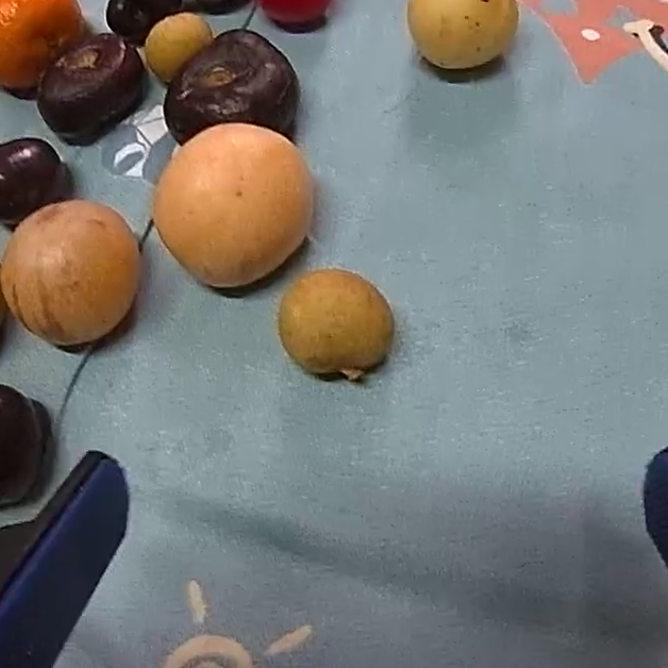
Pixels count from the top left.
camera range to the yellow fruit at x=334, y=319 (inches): 6.2
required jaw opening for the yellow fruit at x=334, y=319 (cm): 2.9
